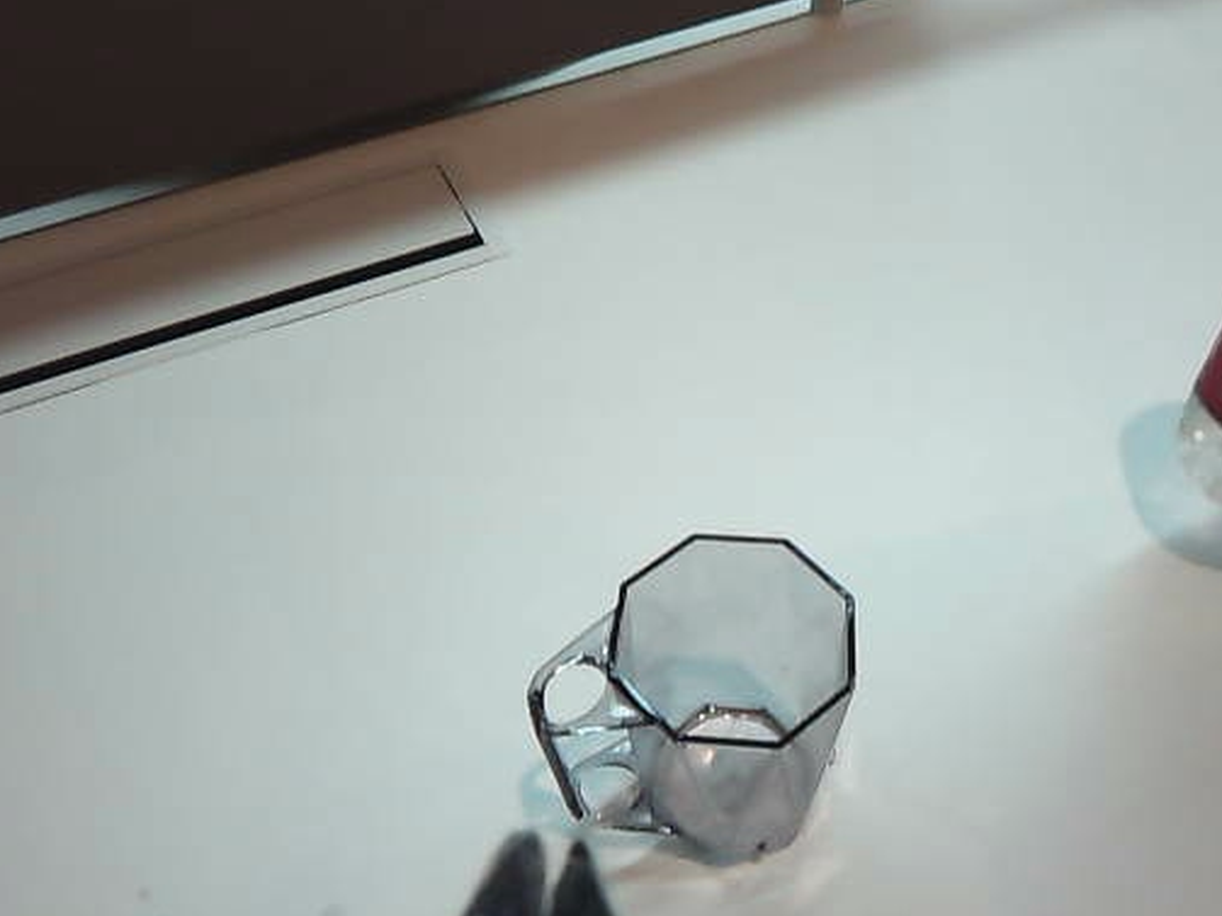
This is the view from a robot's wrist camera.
Tell me how wide the mug is.
8.8 cm
Find the depth of the mug.
42.4 cm
